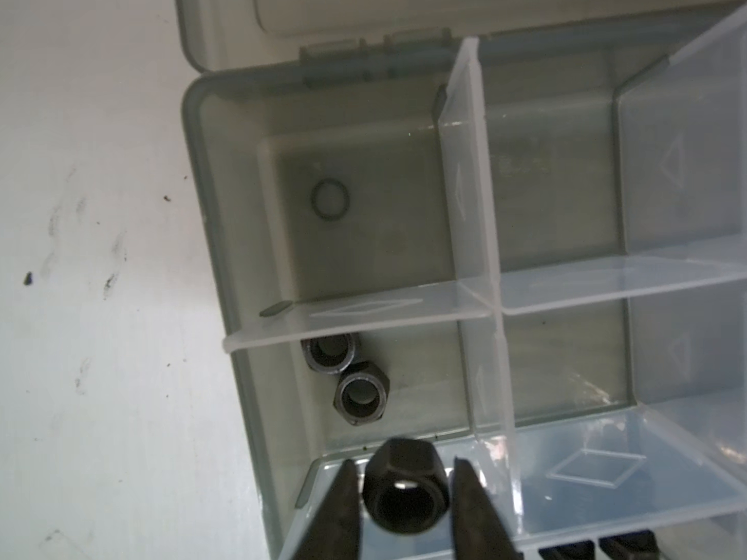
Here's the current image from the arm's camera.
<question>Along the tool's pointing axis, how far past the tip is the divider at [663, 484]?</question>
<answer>Around 1.0 cm forward.</answer>
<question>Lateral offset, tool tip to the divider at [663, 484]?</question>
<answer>Probably 8.4 cm to the right.</answer>
